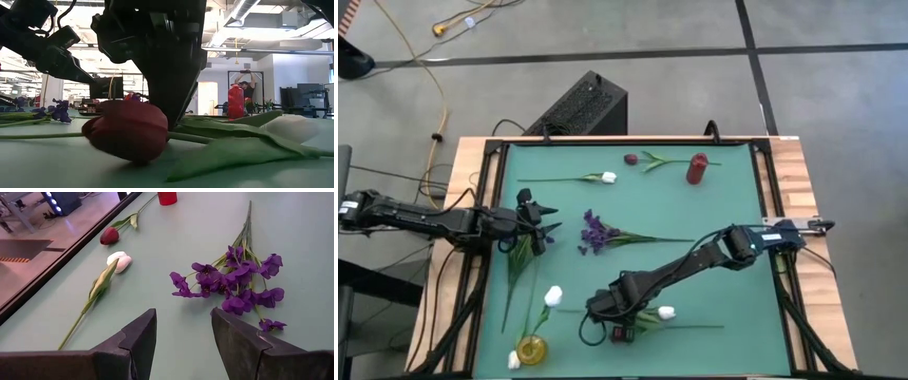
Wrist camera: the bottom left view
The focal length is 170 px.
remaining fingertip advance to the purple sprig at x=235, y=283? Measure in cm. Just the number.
9.7
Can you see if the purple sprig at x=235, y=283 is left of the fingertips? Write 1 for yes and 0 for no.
0
